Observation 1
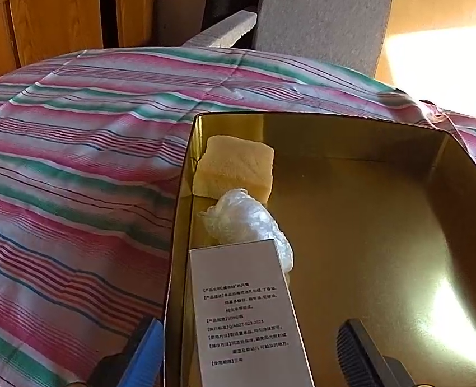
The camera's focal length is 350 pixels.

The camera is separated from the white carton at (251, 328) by 0.15 m.
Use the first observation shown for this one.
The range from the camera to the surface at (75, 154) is 0.36 m.
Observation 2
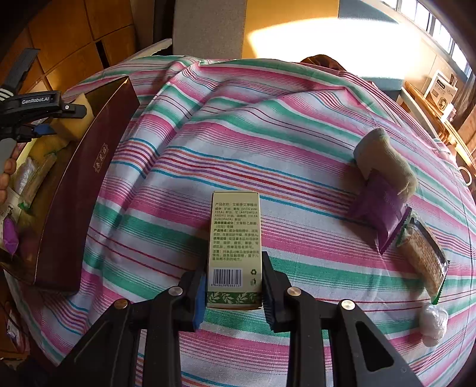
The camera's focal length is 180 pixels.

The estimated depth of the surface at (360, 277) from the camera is 0.12 m.
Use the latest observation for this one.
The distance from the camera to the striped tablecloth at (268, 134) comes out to 0.19 m.
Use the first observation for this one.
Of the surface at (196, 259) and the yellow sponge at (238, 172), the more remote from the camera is the yellow sponge at (238, 172).
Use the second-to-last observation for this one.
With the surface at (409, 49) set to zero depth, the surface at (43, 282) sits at -0.63 m.
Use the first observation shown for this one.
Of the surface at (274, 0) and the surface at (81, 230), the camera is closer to the surface at (81, 230).
